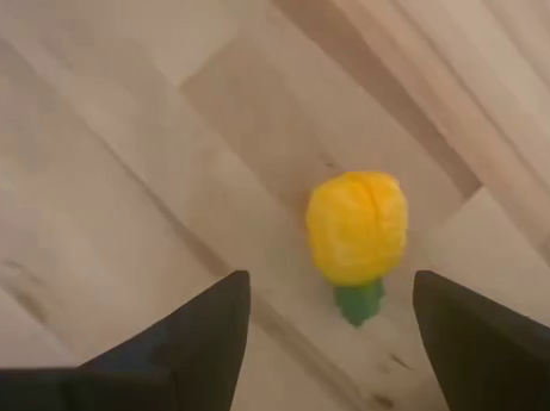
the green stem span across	20 millimeters
